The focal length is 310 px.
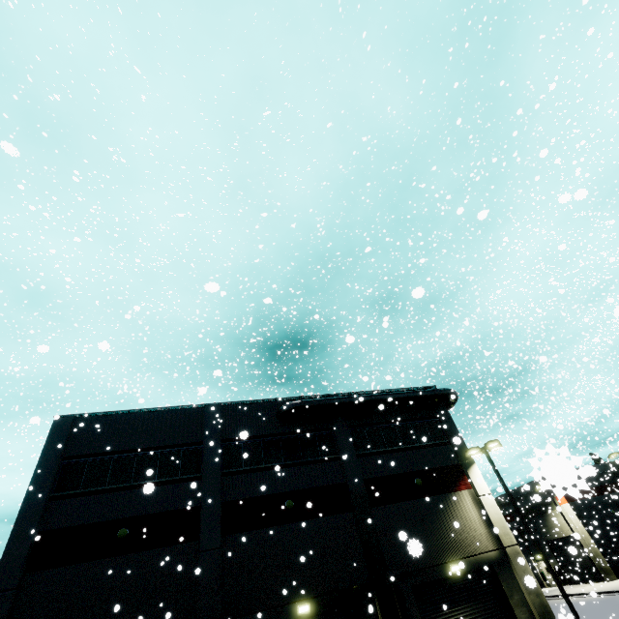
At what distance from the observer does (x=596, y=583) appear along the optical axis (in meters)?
35.1

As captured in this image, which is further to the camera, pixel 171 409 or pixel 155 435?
pixel 171 409

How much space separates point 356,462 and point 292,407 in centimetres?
505

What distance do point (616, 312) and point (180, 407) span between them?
20.1 m

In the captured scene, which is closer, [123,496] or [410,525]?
[123,496]

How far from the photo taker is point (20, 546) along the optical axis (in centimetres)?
1348

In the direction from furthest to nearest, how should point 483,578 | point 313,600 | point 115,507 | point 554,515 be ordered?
point 554,515, point 483,578, point 115,507, point 313,600

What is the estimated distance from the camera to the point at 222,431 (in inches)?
738

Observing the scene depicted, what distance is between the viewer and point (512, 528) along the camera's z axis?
4584 centimetres

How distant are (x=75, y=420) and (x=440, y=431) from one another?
75.4 feet

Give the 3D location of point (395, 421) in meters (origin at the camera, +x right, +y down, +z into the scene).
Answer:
(5.93, 7.74, 21.45)

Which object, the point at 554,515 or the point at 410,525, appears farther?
the point at 554,515

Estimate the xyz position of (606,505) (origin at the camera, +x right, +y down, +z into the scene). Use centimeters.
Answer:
(3859, 2541, 4016)

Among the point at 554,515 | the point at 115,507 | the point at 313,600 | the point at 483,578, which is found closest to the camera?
the point at 313,600

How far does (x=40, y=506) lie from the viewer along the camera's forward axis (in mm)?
14547

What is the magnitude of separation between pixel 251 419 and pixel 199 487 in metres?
4.60

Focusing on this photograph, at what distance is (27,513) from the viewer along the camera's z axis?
14.3m

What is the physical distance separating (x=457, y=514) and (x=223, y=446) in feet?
46.7

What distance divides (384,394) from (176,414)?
13.5 meters

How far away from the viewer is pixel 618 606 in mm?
24969

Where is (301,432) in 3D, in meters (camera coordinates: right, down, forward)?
(-0.52, 7.81, 19.61)

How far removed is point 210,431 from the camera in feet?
60.3

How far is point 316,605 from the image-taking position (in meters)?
14.1
